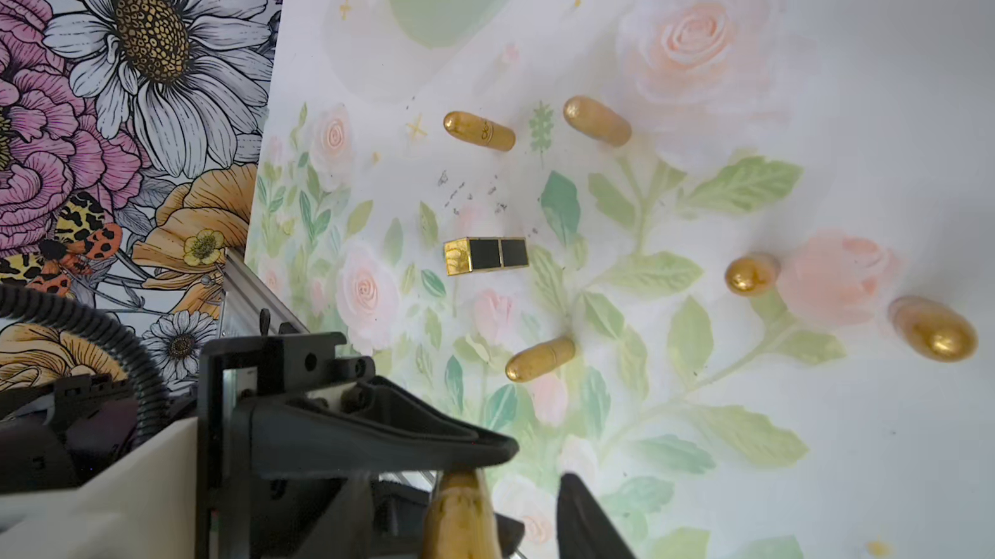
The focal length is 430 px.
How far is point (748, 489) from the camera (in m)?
0.253
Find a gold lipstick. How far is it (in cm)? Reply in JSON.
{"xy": [460, 537], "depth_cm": 9.9}
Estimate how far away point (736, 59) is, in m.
0.253
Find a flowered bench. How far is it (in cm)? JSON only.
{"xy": [852, 50], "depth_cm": 22.1}
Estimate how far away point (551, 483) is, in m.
0.337
